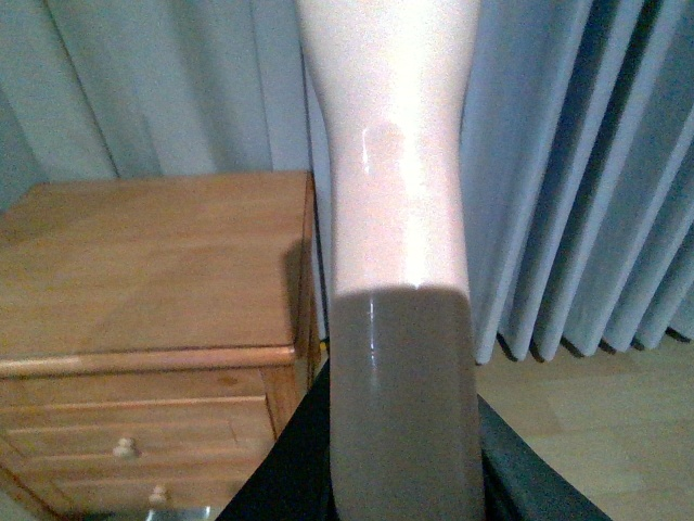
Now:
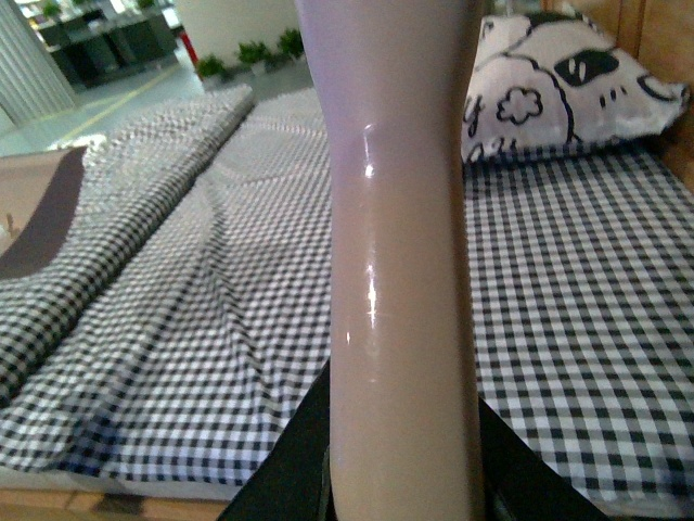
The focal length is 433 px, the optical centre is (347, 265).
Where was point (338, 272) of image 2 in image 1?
moved
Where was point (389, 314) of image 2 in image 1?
moved
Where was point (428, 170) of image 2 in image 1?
moved
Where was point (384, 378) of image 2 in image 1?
moved
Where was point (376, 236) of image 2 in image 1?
moved
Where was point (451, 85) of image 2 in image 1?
moved
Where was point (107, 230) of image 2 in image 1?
out of view
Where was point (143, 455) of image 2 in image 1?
out of view
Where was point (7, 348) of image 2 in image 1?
out of view
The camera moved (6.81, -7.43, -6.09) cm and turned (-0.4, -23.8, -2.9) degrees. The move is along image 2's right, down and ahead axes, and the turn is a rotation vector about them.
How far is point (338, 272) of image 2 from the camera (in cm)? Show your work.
In image 1: it moved, so can't triangulate
Depth: about 7.6 cm
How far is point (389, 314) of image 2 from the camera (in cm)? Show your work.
In image 1: it moved, so can't triangulate
Depth: about 6.9 cm
